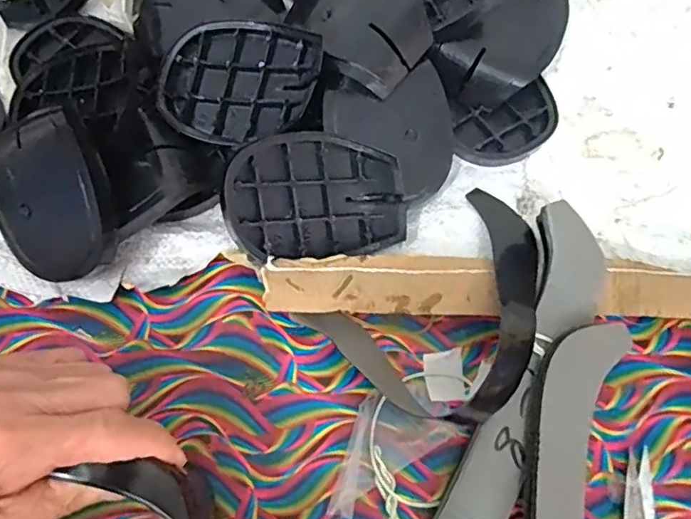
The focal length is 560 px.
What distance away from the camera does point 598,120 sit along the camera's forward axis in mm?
438

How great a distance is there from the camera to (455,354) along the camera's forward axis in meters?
0.374

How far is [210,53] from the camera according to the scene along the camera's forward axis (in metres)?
0.395

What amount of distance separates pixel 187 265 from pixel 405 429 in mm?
178

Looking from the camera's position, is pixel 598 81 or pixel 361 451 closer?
pixel 361 451

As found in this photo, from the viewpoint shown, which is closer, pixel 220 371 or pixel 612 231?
pixel 220 371

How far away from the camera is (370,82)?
1.268 feet

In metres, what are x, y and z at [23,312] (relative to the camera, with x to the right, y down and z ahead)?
(-0.211, 0.034, 0.363)

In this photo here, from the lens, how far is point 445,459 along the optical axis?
13.85 inches

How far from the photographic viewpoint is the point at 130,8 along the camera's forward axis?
1.415 feet

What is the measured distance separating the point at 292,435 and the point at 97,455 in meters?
0.134

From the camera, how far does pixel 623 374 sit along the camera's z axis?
38.4 centimetres

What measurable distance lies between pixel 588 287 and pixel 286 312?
0.645 feet

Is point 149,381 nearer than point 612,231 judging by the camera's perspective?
Yes

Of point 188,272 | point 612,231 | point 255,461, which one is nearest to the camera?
point 255,461

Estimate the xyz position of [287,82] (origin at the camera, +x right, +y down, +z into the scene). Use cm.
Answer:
(-4.2, -12.5, 39.0)

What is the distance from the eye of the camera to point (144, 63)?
414 millimetres

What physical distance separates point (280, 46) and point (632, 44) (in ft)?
0.904

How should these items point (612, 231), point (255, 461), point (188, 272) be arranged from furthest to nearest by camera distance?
point (612, 231), point (188, 272), point (255, 461)

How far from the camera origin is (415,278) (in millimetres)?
372

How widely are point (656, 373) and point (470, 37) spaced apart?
0.879ft

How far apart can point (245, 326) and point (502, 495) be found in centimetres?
18.3

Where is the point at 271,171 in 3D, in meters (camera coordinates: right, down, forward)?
(-0.049, -0.058, 0.365)
